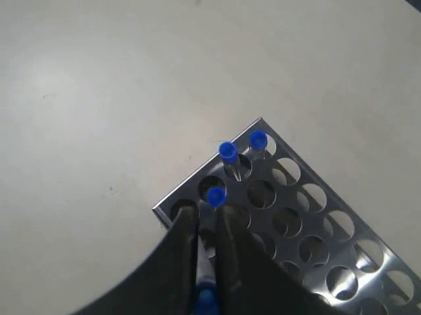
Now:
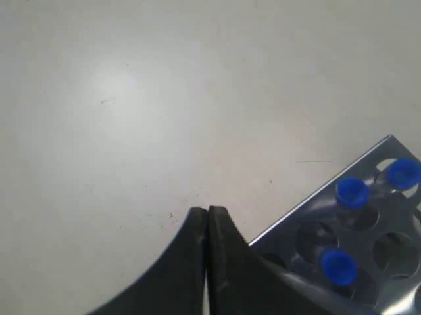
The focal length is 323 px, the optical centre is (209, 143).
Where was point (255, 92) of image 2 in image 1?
[176, 87]
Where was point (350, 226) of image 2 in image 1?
[233, 177]
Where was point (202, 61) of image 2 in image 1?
[132, 61]
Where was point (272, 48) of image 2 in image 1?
[189, 52]
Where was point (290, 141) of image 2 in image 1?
[204, 126]
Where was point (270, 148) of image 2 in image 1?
[188, 132]
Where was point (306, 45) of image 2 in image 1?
[215, 51]
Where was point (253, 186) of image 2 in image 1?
[176, 161]
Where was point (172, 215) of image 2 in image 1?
[111, 188]
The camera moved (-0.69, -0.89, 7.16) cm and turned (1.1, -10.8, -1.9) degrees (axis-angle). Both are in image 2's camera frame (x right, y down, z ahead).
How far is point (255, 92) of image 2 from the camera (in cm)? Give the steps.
Same point in image 1: (176, 87)
Lens distortion: small
With the camera's turn undone = (176, 87) rotated by (-1.1, 10.8, 1.9) degrees = (239, 93)
Shift in x = 239 − 255 = -16 px
Pixels from centre = 239 − 209 = 30 px
Depth = (focal length × move right − pixels from centre × move ahead) / shift = (323 × (-0.69) − 30 × 7.16) / (-16) = (-222.87 − 214.8) / (-16) = -437.67 / (-16) = 27.4 cm
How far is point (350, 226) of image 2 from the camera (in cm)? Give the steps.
Same point in image 1: (233, 177)
Lens distortion: small
With the camera's turn undone = (233, 177) rotated by (-1.1, 10.8, 1.9) degrees = (295, 186)
Shift in x = 295 − 350 = -55 px
Pixels from centre = 295 − 209 = 86 px
Depth = (focal length × move right − pixels from centre × move ahead) / shift = (323 × (-0.69) − 86 × 7.16) / (-55) = (-222.87 − 615.76) / (-55) = -838.63 / (-55) = 15.2 cm
